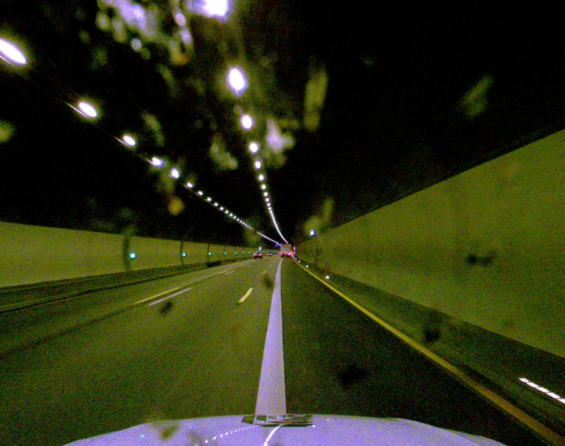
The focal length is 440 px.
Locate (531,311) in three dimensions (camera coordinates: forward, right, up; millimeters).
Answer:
(6558, 3707, -1304)

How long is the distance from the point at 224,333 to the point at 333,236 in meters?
23.9

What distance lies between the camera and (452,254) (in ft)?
32.5

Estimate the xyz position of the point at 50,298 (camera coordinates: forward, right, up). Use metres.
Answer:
(13.68, -7.49, -2.39)

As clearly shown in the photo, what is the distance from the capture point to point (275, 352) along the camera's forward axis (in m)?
6.56

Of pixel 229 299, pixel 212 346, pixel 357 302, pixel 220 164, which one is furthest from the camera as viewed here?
pixel 220 164

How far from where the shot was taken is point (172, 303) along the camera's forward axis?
12.9 m

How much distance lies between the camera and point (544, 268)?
6.49 metres

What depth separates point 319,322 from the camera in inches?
366

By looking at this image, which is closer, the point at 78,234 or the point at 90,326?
the point at 90,326

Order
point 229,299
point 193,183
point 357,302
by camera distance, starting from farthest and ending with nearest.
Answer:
point 193,183 → point 229,299 → point 357,302

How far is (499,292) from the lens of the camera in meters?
7.59

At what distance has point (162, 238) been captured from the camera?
4645cm

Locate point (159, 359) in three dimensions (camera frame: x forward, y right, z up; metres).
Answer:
(6.07, -1.77, -1.93)

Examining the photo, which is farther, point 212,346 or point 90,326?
point 90,326

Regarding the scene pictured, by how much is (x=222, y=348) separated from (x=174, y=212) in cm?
3885

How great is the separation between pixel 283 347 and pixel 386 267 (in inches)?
375

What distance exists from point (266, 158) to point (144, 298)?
15.7 m

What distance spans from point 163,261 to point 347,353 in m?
42.8

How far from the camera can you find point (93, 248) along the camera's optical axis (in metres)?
29.7

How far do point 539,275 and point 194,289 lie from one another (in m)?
13.8

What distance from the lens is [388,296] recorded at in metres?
13.5

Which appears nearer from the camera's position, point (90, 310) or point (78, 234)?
point (90, 310)
